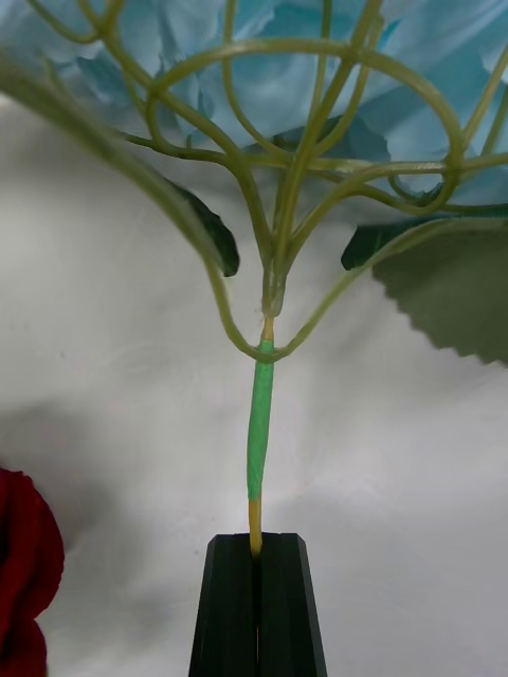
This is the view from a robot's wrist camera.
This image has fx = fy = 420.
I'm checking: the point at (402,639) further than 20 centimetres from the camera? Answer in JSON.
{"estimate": false}
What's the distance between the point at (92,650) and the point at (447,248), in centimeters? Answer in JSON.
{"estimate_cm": 16.1}
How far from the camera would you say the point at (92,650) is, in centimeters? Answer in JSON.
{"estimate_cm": 12.9}
